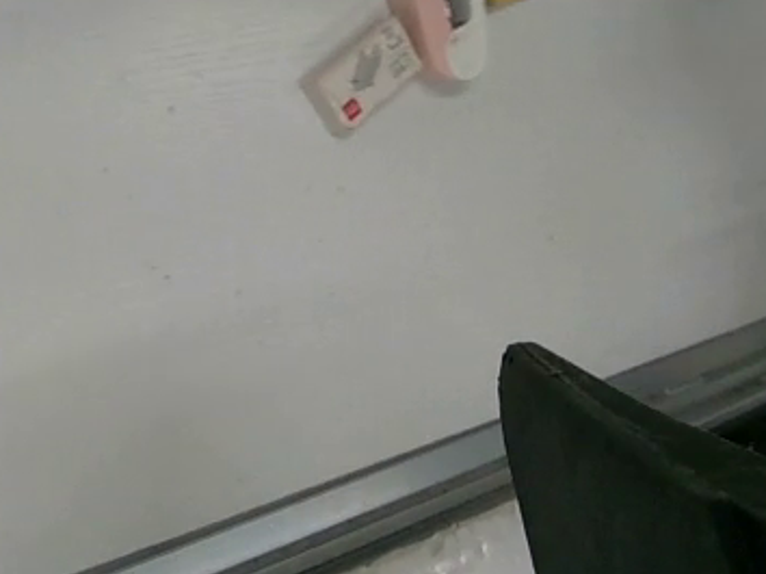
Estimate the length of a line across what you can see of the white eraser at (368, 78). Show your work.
Actual size ≈ 3.2 cm
Opposite edges: (345, 50), (387, 102)
Size in the image = √((387 − 345)² + (102 − 50)²) = 67 px
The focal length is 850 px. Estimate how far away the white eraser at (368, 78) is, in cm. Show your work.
Depth = focal length × actual size ÷ size in the image = 850 × 3.2 ÷ 67 = 40.6 cm
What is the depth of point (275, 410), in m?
0.407
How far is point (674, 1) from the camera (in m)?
0.497
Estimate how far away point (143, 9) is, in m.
0.358
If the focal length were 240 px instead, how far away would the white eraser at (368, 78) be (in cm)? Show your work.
Depth = focal length × actual size ÷ size in the image = 240 × 3.2 ÷ 67 = 11.5 cm
